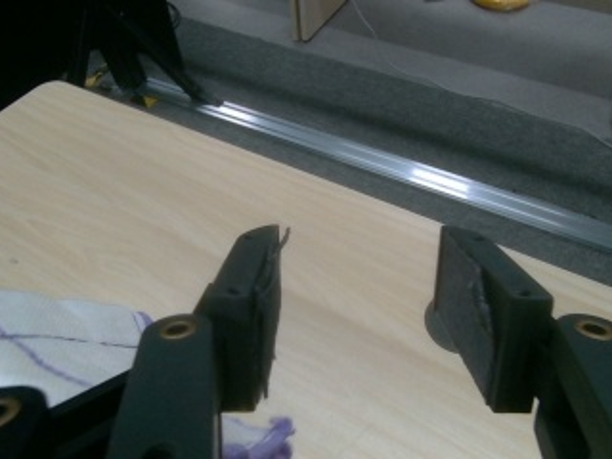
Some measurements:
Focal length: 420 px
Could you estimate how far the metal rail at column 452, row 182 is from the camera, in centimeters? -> 117.3 centimeters
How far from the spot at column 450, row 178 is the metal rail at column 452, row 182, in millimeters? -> 14 millimeters
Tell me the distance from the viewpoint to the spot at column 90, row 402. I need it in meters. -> 0.060 meters
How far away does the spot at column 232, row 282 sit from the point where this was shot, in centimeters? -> 7.3 centimeters
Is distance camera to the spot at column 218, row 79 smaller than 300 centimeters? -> yes
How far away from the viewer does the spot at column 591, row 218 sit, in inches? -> 42.4 inches
